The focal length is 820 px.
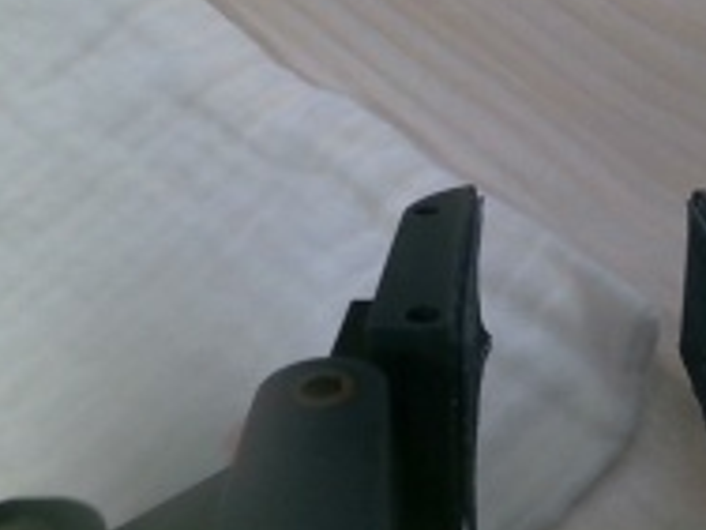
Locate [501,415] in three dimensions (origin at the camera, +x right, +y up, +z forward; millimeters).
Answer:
(22, -22, 121)

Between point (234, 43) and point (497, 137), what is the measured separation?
0.057 meters

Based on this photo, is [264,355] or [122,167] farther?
[122,167]

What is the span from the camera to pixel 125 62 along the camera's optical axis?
6.59 inches

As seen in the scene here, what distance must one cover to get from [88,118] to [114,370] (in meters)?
0.051

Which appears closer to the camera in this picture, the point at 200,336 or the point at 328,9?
the point at 200,336

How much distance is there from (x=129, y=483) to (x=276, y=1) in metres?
0.093

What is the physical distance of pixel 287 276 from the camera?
0.457 ft

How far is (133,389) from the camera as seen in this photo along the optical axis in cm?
13.8

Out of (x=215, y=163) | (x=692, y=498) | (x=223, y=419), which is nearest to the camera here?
(x=692, y=498)

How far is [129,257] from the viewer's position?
0.148 m

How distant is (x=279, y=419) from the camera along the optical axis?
69 mm

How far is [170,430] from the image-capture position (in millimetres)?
133

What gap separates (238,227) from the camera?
0.145 m

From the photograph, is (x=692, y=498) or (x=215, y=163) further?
(x=215, y=163)

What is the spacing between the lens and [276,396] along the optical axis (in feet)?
0.236

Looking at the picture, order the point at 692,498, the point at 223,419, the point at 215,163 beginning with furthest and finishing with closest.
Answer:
the point at 215,163 > the point at 223,419 > the point at 692,498

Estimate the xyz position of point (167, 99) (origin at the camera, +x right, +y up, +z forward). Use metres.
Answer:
(-0.034, 0.031, 0.161)

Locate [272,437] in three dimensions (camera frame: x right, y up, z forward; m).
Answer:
(-0.006, -0.013, 0.067)

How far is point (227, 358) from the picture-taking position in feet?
0.445

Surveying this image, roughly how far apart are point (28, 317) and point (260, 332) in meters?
0.040

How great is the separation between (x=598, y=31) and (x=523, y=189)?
36 millimetres
